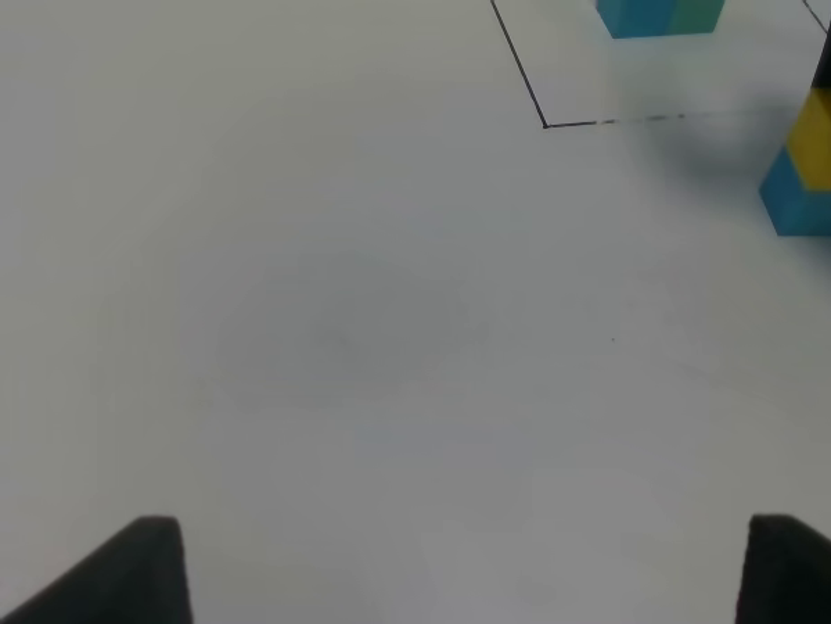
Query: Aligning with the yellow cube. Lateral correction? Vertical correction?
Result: Right: 20.2cm and up: 0.9cm.
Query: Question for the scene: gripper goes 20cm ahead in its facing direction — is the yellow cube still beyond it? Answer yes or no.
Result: Yes.
